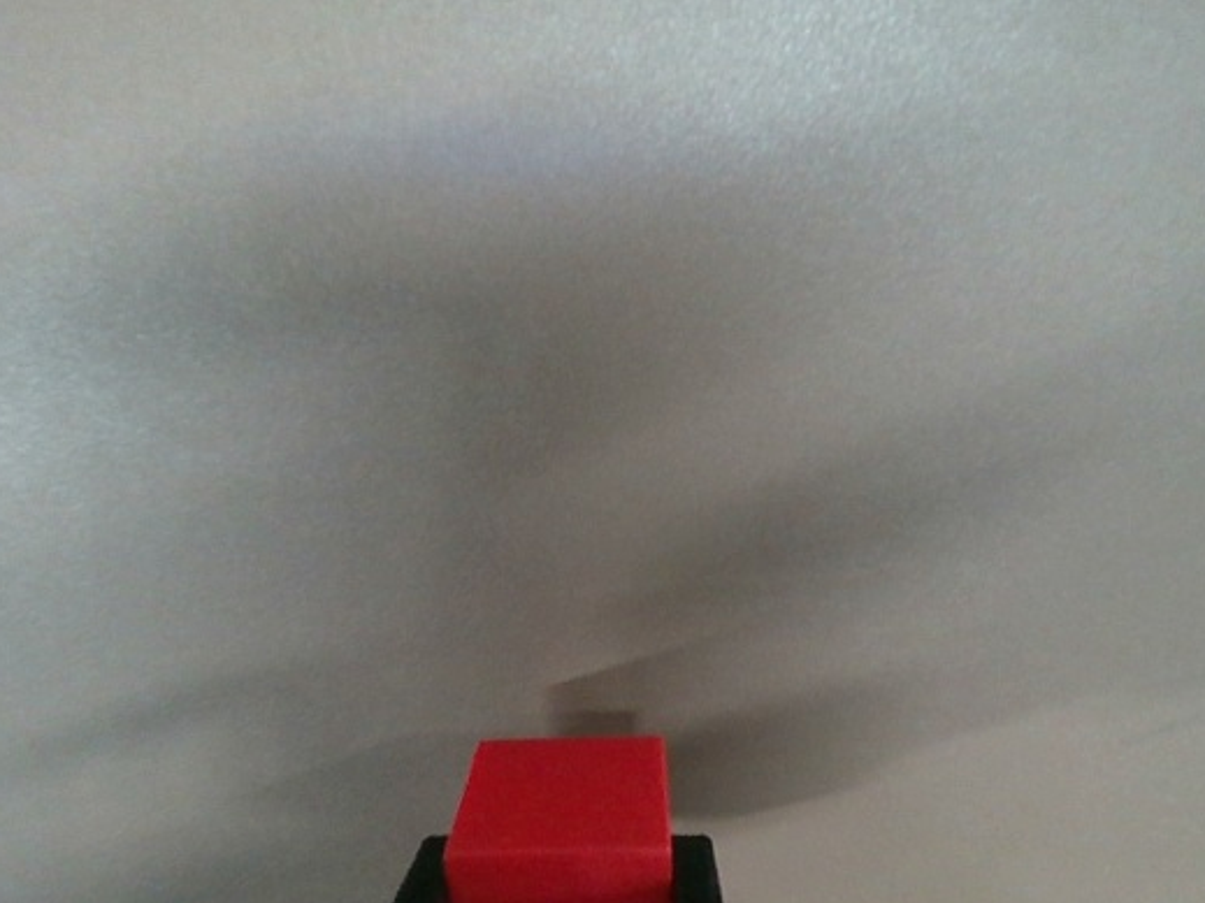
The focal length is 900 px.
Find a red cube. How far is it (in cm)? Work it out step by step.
Position in the image: (560, 841)
Edges: (449, 885), (669, 880)
Size in the image = √((669 - 449)² + (885 - 880)²) = 220 px
Physical size ≈ 3.4 cm
Depth = focal length × physical size / size in the image = 900 × 3.4 / 220 = 13.9 cm
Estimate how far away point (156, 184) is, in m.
0.14
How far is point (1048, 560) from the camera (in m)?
0.17
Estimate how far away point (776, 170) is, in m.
0.14
